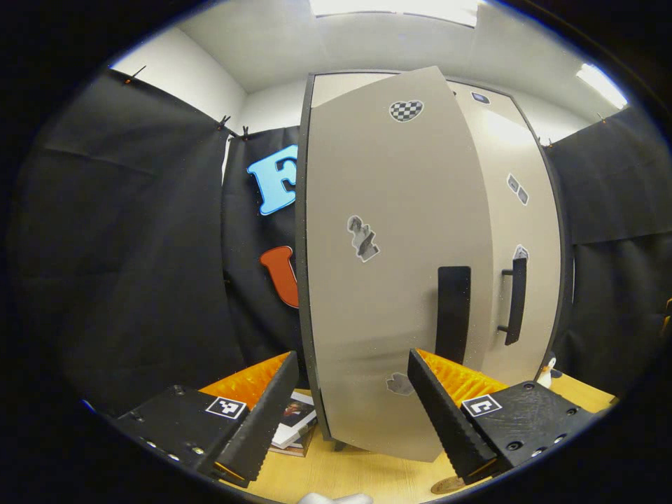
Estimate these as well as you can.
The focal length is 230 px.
How far away from the viewer does the spot at pixel (308, 355) sit in centimeters?
35 cm
closer to camera: the spot at pixel (193, 298) or the spot at pixel (280, 120)?
the spot at pixel (193, 298)
Work out how far the spot at pixel (338, 414) is from the camera's viewpoint. Give it in centimeters.
32 cm
What's the distance to the spot at pixel (307, 400) from the camera position in centimeters?
58 cm
please estimate depth for the spot at pixel (231, 175)
Give it in centimeters.
93 cm
